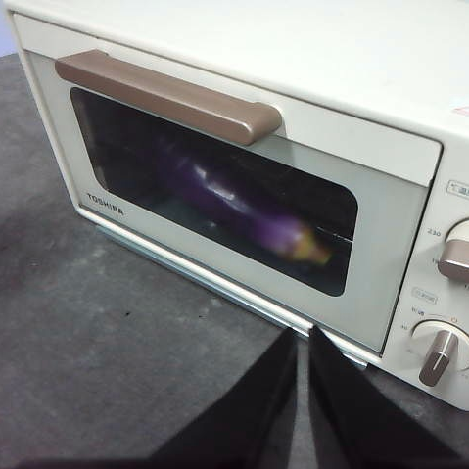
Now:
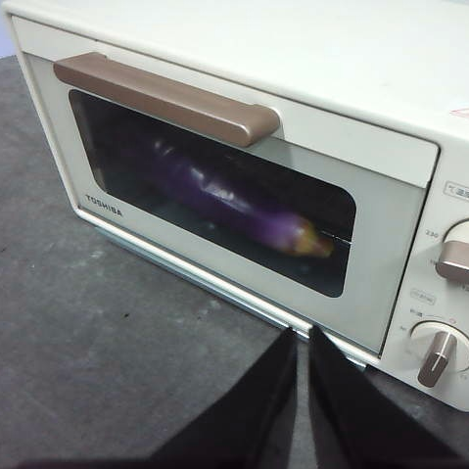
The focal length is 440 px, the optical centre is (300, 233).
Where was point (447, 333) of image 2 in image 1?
[449, 332]
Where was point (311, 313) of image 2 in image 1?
[312, 313]
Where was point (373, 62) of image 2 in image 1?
[375, 60]
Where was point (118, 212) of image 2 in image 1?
[120, 211]
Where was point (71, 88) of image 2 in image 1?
[73, 86]
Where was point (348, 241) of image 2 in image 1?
[349, 240]
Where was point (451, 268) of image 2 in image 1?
[453, 267]
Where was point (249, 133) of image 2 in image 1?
[251, 132]
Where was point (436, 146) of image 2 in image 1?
[439, 144]
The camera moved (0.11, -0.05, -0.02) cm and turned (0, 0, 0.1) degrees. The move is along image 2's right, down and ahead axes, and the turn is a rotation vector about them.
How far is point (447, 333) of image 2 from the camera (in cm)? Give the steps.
Match in image 1: (449, 332)
Lens distortion: small
Corrected for the turn = (449, 332) rotated by (0, 0, -0.1) degrees = (449, 332)
Shift in x = 449 - 447 = 2 px, too small to triangulate
Depth by eye ~ 24.3 cm
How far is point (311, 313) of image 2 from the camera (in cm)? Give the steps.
Match in image 1: (312, 313)
Lens distortion: small
Corrected for the turn = (312, 313) rotated by (0, 0, -0.1) degrees = (312, 313)
Shift in x = 312 - 311 = 1 px, too small to triangulate
Depth by eye ~ 31.0 cm
